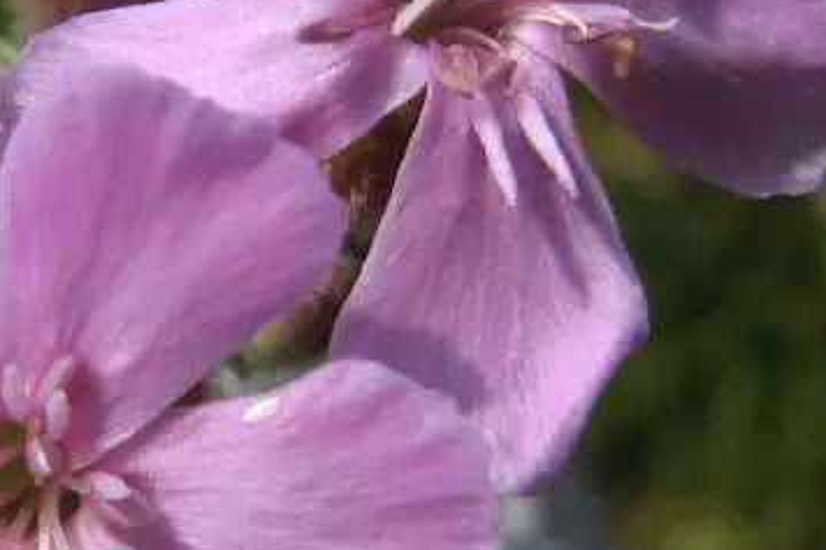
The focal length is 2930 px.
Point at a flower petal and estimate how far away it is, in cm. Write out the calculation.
Position in the image: (502, 277)
Edges: (479, 100), (530, 486)
Apparent size = sqrt((530 - 479)^2 + (486 - 100)^2) = 389 px
Actual size ≈ 1.2 cm
Distance from the camera = focal length * actual size / apparent size = 2930 * 1.2 / 389 = 9.0 cm
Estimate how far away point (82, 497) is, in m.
0.09
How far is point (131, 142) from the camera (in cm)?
8.2
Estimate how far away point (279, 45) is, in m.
0.09
